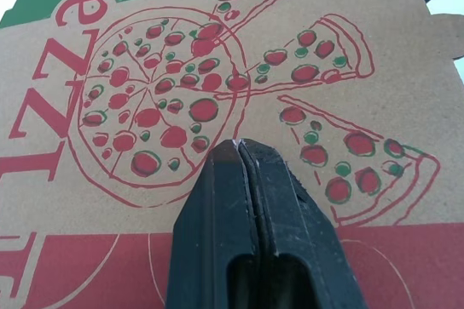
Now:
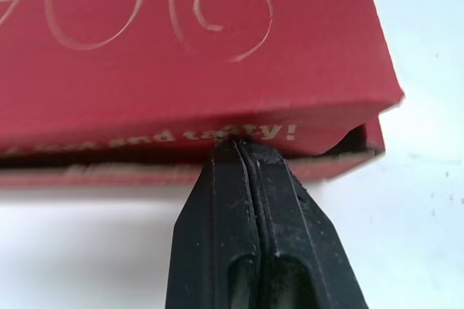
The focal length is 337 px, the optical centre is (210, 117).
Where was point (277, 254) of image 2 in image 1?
on the gripper
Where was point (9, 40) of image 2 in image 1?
[112, 292]
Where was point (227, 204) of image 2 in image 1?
on the gripper
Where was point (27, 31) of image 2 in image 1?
[129, 282]
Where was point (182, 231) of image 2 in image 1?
on the gripper
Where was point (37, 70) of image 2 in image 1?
out of view
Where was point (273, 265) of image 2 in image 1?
on the gripper
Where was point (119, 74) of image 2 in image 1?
out of view
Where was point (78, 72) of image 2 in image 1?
out of view
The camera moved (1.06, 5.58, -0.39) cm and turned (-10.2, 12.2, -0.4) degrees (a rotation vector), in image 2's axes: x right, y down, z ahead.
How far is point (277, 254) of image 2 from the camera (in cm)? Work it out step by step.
Same point in image 1: it moves with the camera, so can't triangulate
Depth ≈ 5.7 cm
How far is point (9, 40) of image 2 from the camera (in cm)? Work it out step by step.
Same point in image 1: (112, 292)
Lens distortion: small
Without the rotation = (112, 292) rotated by (10.2, -12.2, 0.4) degrees = (38, 232)
Disparity in y = 232 - 40 = 192 px
Pixels from centre = 232 - 117 = 115 px
Depth = (focal length * move down - pixels from centre * move ahead) / disparity = (337 * 5.58 - 115 * (-0.39)) / 192 = (1880.46 - (-44.85)) / 192 = 1925.31 / 192 = 10.0 cm
